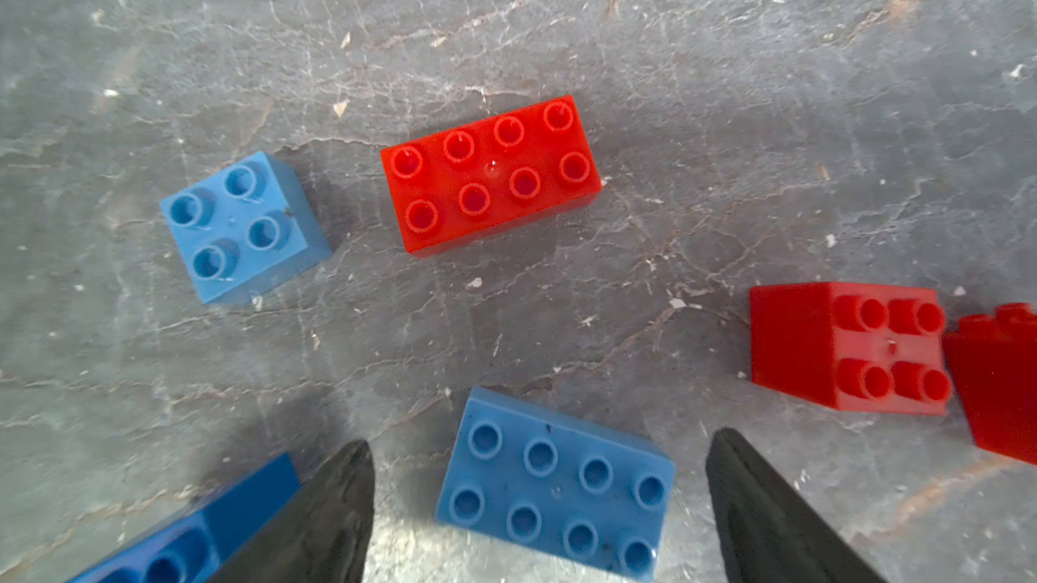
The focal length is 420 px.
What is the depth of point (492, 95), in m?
0.154
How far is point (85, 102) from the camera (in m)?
0.142
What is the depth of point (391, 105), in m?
0.150
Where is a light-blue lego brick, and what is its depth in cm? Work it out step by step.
Position in the image: (554, 484)
Edges: (453, 452), (665, 516)
Span in the image = √((665 − 453)² + (516 − 452)²) = 221 px
True span ≈ 6.3 cm
Depth = focal length × true span ÷ span in the image = 420 × 6.3 ÷ 221 = 12.0 cm
